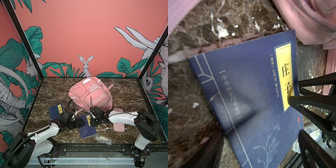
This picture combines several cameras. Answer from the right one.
(1) With respect to the gripper, is the yellow label at (284, 73) located on the left or on the right?
A: right
B: left
Solution: A
(2) How far ahead of your fingertips is the yellow label at (284, 73), counting only the way the gripper faces?
A: 1.6 cm
B: 6.4 cm
C: 12.8 cm
D: 3.2 cm
Solution: B
(3) Gripper vs the yellow label at (284, 73) in the camera picture: move up or move down to point straight at it?
A: up
B: down
Solution: A
